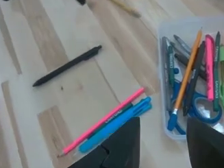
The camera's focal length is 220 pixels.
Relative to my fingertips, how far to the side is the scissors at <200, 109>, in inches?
right by 3
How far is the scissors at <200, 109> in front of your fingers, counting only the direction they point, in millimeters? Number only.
216
